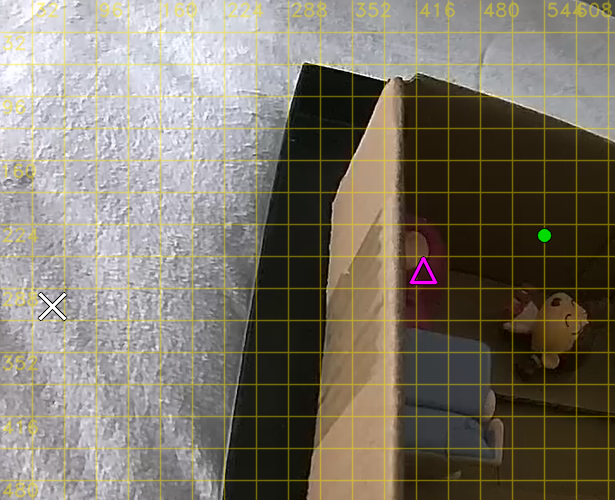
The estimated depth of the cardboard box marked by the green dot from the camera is 28 cm.
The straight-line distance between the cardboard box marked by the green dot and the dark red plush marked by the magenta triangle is 7 cm.
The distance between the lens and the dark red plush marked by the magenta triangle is 25 cm.
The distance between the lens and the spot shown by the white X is 25 cm.
